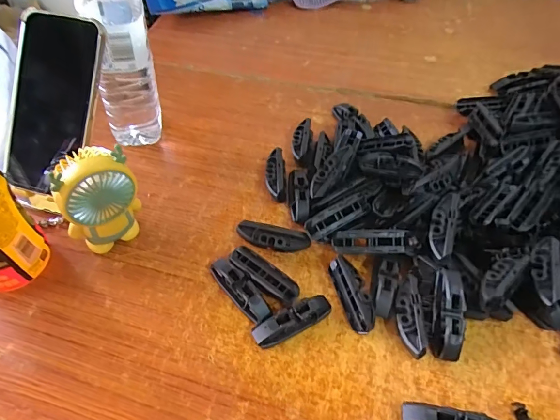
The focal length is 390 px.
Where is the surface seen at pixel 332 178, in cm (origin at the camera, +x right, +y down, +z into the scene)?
(5.2, -3.3, 41.8)

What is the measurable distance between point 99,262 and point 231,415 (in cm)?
19.0

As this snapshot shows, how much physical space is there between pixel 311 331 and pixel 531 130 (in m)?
0.36

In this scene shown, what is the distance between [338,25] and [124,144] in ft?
1.47

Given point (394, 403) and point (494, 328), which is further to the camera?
point (494, 328)

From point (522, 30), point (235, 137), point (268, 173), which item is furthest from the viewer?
point (522, 30)

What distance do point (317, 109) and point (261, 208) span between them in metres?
0.20

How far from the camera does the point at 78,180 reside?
288 mm

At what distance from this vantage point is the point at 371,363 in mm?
325

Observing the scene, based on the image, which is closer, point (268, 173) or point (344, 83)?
point (268, 173)

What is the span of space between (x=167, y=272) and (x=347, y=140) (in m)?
0.25

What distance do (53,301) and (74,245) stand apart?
6.7 centimetres

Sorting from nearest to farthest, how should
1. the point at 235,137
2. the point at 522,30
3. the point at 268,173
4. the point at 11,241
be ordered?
the point at 11,241 → the point at 268,173 → the point at 235,137 → the point at 522,30

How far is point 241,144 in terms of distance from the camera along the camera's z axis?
1.605 feet

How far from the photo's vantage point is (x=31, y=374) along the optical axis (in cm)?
28.5

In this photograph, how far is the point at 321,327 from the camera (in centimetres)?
34.1

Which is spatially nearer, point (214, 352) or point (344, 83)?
point (214, 352)

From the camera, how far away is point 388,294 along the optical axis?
1.143ft

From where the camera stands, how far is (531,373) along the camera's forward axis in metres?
0.34

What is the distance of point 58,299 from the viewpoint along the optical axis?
0.33 meters

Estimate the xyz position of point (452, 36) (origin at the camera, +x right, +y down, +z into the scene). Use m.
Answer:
(0.282, -0.289, 0.699)

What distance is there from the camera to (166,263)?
0.36m

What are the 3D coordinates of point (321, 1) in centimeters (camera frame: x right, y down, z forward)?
(7.1, -38.6, 74.2)
